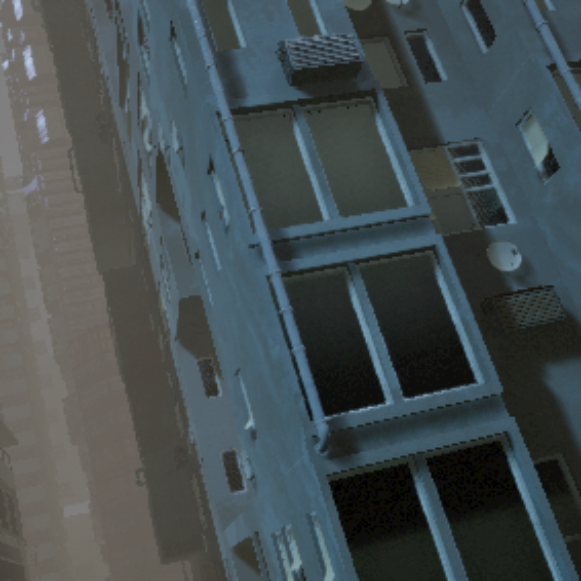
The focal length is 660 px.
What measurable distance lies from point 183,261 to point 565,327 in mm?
9826

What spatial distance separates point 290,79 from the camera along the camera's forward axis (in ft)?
37.5

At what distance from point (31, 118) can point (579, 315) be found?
244 feet

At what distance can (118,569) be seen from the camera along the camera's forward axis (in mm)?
52257

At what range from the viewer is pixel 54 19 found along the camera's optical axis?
32677 millimetres

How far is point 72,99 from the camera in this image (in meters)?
30.8

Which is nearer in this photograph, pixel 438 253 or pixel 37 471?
pixel 438 253

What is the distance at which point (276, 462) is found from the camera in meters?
10.6

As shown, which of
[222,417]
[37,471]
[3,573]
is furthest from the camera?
[37,471]

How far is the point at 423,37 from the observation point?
1503cm

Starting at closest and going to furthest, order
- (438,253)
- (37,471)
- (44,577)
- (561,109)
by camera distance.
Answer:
(438,253), (561,109), (44,577), (37,471)

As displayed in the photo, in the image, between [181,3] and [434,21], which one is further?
[434,21]

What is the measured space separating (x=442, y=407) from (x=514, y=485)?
145 centimetres

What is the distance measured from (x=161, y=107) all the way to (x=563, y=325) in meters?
9.42

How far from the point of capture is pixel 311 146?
11.1 m

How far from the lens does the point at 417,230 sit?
1078 centimetres

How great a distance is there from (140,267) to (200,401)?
894cm

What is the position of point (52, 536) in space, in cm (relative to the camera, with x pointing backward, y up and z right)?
(-6528, -2656, -2571)

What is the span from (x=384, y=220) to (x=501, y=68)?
197 inches

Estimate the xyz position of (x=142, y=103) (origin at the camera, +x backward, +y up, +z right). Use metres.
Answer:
(-18.28, 4.97, -4.14)

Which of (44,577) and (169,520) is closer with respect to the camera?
(169,520)

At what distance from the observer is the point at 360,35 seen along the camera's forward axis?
14519 mm

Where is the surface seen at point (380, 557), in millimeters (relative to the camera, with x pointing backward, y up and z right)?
(-8515, -3557, 1157)
